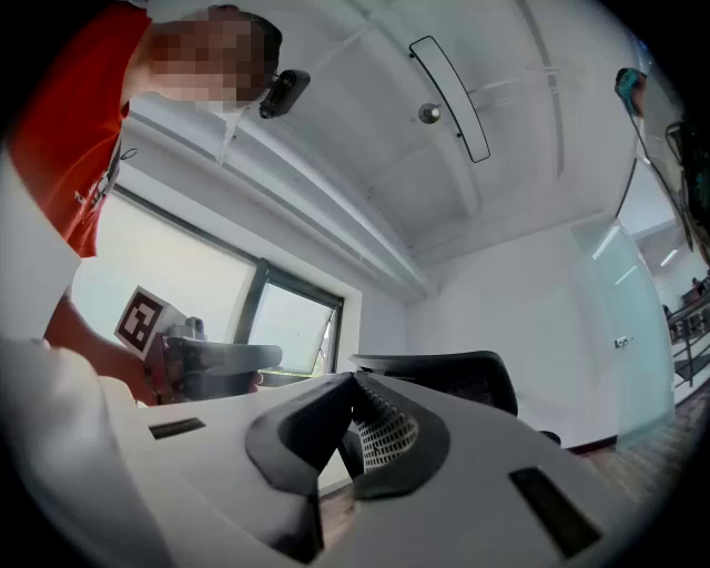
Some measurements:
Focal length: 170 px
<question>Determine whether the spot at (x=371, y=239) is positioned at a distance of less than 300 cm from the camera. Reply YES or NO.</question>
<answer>YES</answer>
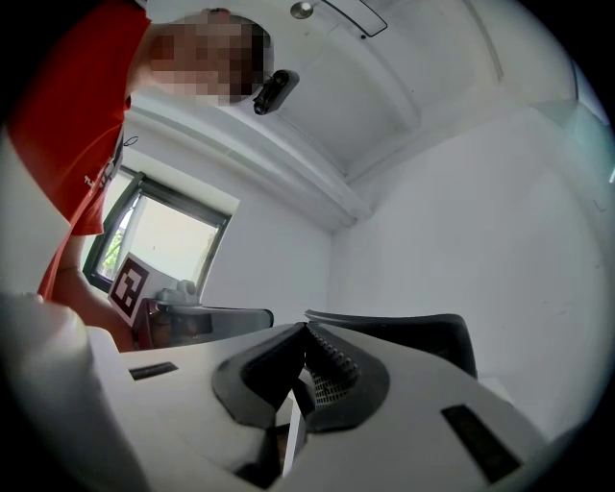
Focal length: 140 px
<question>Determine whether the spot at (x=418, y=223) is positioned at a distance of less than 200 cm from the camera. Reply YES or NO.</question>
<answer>YES</answer>
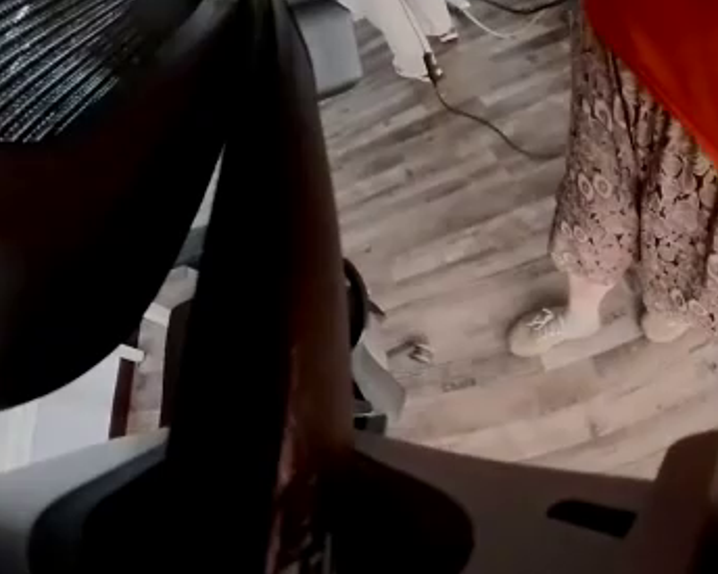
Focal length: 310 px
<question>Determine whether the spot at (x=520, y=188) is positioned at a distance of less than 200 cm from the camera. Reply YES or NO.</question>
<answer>YES</answer>
